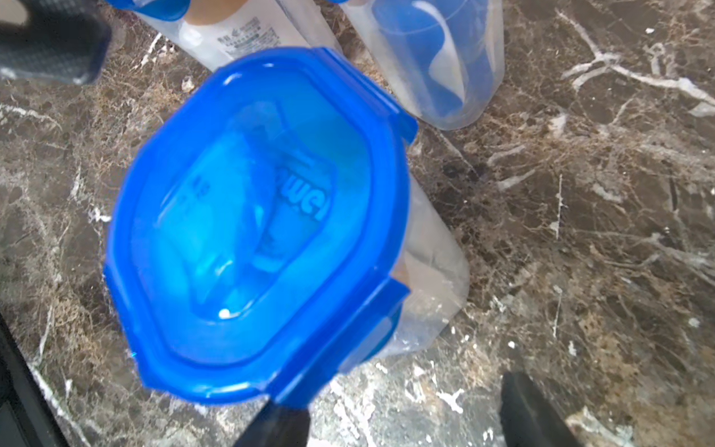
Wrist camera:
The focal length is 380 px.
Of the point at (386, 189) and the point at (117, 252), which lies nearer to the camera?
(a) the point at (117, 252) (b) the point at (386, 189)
b
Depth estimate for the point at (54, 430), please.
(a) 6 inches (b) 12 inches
b
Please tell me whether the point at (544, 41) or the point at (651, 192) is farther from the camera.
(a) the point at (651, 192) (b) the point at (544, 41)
b
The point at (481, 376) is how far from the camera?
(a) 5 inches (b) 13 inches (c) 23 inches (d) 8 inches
d
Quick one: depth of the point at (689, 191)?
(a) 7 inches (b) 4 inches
a
